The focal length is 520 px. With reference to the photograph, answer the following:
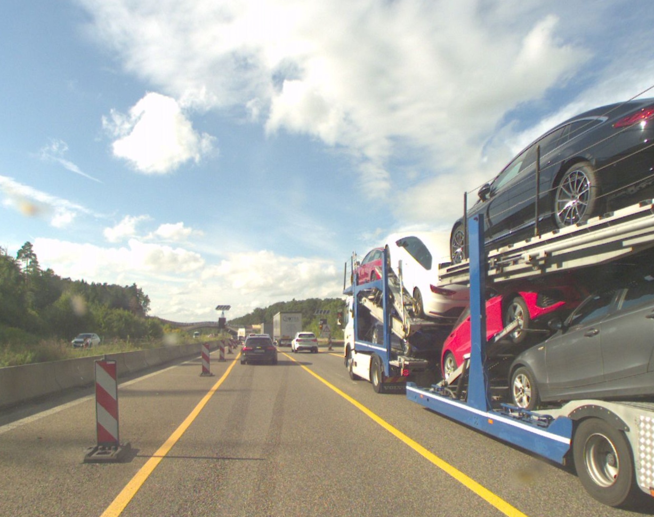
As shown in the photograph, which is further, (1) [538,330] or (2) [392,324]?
(2) [392,324]

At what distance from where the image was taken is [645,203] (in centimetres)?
467

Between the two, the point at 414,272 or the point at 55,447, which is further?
the point at 414,272

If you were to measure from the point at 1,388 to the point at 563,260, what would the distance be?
10446 millimetres

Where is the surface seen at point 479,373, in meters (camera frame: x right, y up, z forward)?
(2.03, -1.59, 7.31)

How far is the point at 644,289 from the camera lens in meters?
5.39

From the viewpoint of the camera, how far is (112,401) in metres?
6.08

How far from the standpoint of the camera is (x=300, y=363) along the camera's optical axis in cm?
2607

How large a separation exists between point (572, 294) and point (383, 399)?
6238 millimetres

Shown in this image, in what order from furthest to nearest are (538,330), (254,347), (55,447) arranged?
(254,347) → (538,330) → (55,447)

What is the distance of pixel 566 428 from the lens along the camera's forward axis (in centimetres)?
538

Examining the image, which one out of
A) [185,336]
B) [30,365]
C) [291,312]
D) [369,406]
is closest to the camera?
[369,406]

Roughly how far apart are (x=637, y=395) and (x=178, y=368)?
62.2ft

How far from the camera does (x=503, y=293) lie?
7755mm

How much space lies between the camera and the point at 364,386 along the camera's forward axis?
1478 centimetres

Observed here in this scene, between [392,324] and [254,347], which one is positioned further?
[254,347]

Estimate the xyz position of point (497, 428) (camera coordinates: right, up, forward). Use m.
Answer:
(2.12, -2.17, 6.73)

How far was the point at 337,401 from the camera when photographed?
449 inches

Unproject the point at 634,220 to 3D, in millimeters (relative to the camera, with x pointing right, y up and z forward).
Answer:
(2457, 261, 4712)

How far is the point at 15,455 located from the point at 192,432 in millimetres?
2480

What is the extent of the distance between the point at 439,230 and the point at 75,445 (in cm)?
875

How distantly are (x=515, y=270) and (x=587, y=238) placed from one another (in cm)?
168

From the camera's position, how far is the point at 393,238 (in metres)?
13.3
